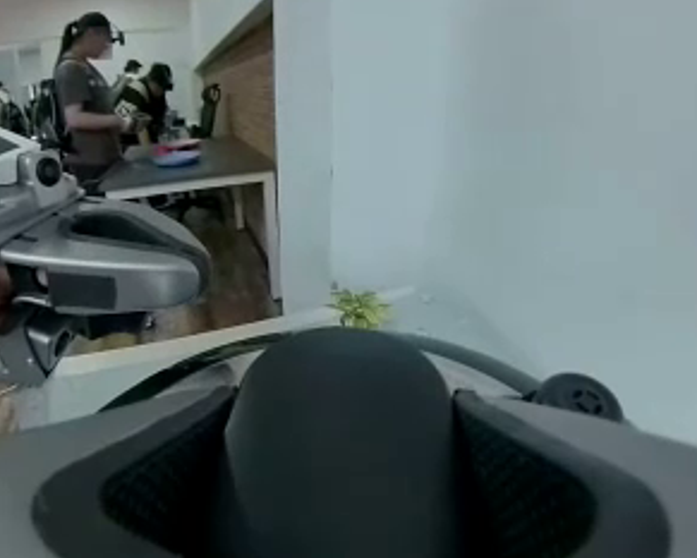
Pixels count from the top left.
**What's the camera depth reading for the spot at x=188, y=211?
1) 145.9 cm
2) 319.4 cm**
2

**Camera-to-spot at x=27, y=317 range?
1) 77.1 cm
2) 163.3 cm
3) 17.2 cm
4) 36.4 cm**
3

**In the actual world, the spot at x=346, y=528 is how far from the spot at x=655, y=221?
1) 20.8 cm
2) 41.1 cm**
2

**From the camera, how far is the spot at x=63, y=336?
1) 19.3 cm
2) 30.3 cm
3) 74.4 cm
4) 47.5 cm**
1

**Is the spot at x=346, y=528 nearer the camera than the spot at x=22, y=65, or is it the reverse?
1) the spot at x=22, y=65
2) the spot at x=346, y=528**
2

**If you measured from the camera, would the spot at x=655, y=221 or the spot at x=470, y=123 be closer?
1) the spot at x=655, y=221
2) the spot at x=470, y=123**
1

